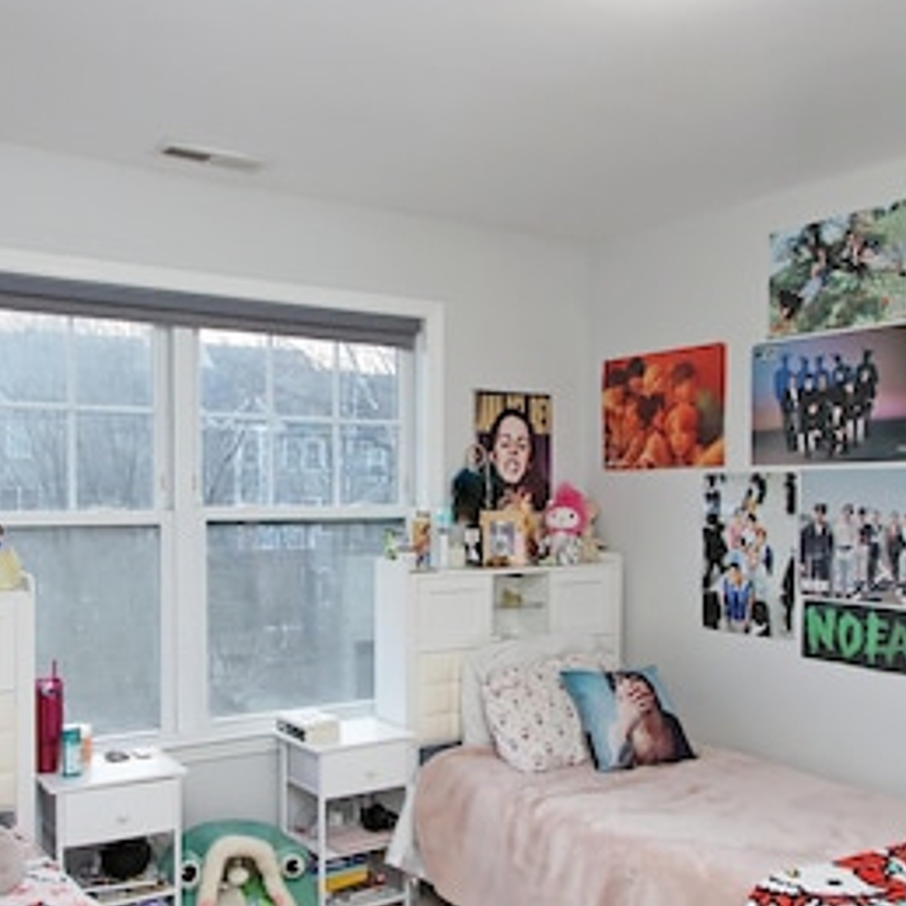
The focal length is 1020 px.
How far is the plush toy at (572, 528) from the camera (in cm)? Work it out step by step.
Endpoints: (567, 482), (569, 565)
Actual size ≈ 33.1 cm
Apparent size = √((569 - 567)² + (565 - 482)²) = 83 px
Depth = focal length · actual size / apparent size = 1020 · 33.1 / 83 = 406.8 cm
